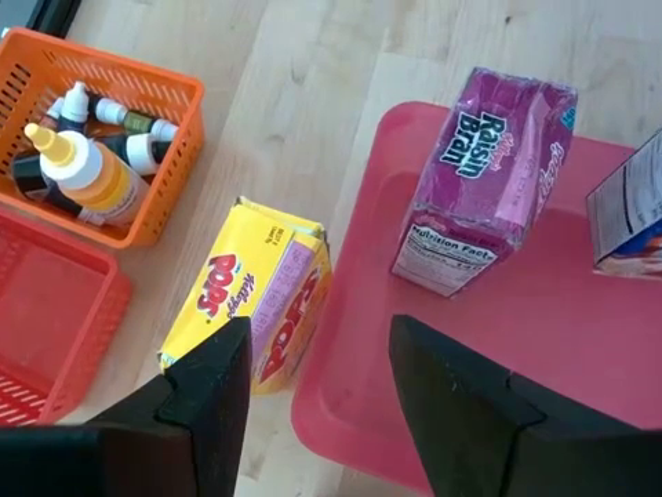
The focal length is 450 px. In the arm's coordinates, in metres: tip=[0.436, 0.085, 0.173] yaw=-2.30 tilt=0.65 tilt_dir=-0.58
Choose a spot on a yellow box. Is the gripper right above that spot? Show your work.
Yellow box: pixel (265, 275)
Going straight down, the gripper lands at: (328, 366)
Gap right in the picture ≈ -0.020 m
Gap up in the picture ≈ 0.026 m
Picture right, in the arm's axes = (cos(yaw), sin(yaw)) = (cos(-2.30), sin(-2.30)) = (-0.666, -0.746)
Picture up, in the arm's axes = (-sin(yaw), cos(yaw)) = (0.746, -0.666)
Move = gap right × picture right + gap up × picture up = -0.020 × (-0.666, -0.746) + 0.026 × (0.746, -0.666) = (0.033, -0.002) m
Target = tip + move = (0.436, 0.085) + (0.033, -0.002) = (0.469, 0.083) m
Length of the move = √(0.033² + (-0.002)²) = 0.033 m
Lined up (within 0.02 m)? 0.033 ≥ 0.02, so no
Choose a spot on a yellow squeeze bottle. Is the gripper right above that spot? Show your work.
Yellow squeeze bottle: pixel (94, 177)
Going straight down, the gripper lands at: (328, 366)
Gap right in the picture ≈ -0.117 m
Gap up in the picture ≈ 0.092 m
Picture right, in the arm's axes = (cos(yaw), sin(yaw)) = (cos(-2.30), sin(-2.30)) = (-0.666, -0.746)
Picture up, in the arm's axes = (-sin(yaw), cos(yaw)) = (0.746, -0.666)
Move = gap right × picture right + gap up × picture up = -0.117 × (-0.666, -0.746) + 0.092 × (0.746, -0.666) = (0.147, 0.026) m
Target = tip + move = (0.436, 0.085) + (0.147, 0.026) = (0.583, 0.111) m
Length of the move = √(0.147² + 0.026²) = 0.149 m
Lined up (within 0.02 m)? 0.149 ≥ 0.02, so no
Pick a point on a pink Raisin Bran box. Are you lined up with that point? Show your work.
Pink Raisin Bran box: pixel (495, 160)
Going straight down, the gripper lands at: (328, 366)
Gap right in the picture ≈ 0.068 m
Gap up in the picture ≈ 0.068 m
Picture right, in the arm's axes = (cos(yaw), sin(yaw)) = (cos(-2.30), sin(-2.30)) = (-0.666, -0.746)
Picture up, in the arm's axes = (-sin(yaw), cos(yaw)) = (0.746, -0.666)
Move = gap right × picture right + gap up × picture up = 0.068 × (-0.666, -0.746) + 0.068 × (0.746, -0.666) = (0.005, -0.096) m
Target = tip + move = (0.436, 0.085) + (0.005, -0.096) = (0.441, -0.011) m
Length of the move = √(0.005² + (-0.096)²) = 0.096 m
Lined up (within 0.02 m)? 0.096 ≥ 0.02, so no
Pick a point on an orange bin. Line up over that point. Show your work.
Orange bin: pixel (39, 64)
Going straight down, the gripper lands at: (328, 366)
Gap right in the picture ≈ -0.197 m
Gap up in the picture ≈ 0.209 m
Picture right, in the arm's axes = (cos(yaw), sin(yaw)) = (cos(-2.30), sin(-2.30)) = (-0.666, -0.746)
Picture up, in the arm's axes = (-sin(yaw), cos(yaw)) = (0.746, -0.666)
Move = gap right × picture right + gap up × picture up = -0.197 × (-0.666, -0.746) + 0.209 × (0.746, -0.666) = (0.287, 0.008) m
Target = tip + move = (0.436, 0.085) + (0.287, 0.008) = (0.723, 0.093) m
Length of the move = √(0.287² + 0.008²) = 0.287 m
Lined up before the move (within 0.02 m)? 0.287 ≥ 0.02, so no
